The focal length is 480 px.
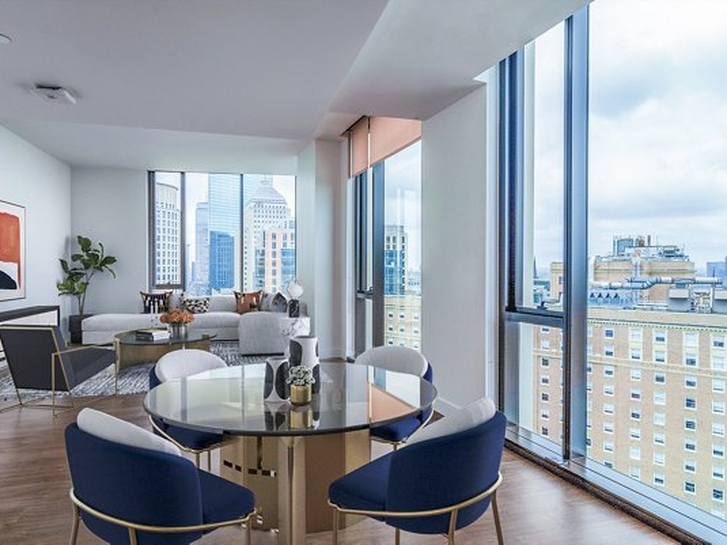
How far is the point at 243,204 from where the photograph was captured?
9.26 m

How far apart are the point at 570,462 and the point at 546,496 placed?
1.34 ft

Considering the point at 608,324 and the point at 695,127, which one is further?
the point at 608,324

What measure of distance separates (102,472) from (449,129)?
11.5ft

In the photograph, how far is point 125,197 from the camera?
28.1 feet

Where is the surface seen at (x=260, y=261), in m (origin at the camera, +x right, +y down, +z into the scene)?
(-1.99, -0.21, 9.11)

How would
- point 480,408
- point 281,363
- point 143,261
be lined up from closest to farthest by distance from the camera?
point 480,408
point 281,363
point 143,261

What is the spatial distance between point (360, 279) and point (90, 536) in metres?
4.59

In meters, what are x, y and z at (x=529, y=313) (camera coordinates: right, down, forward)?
(1.16, 0.29, 3.37)

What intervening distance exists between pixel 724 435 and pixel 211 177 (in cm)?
869

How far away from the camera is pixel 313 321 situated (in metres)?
6.76

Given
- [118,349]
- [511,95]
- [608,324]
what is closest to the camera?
[608,324]

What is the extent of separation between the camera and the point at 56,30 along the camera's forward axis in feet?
7.85

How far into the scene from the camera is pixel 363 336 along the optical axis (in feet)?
20.9

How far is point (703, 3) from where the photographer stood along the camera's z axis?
2333 millimetres

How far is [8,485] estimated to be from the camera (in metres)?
2.64

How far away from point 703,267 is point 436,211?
7.05 feet

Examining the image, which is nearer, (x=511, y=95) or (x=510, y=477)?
(x=510, y=477)

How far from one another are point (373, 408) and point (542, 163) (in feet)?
7.47

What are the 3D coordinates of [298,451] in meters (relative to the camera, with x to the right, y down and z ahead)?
(-0.26, 0.72, 1.90)

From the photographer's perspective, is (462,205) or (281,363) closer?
(281,363)

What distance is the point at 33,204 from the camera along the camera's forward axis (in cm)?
682

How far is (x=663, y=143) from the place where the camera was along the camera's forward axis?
251 centimetres
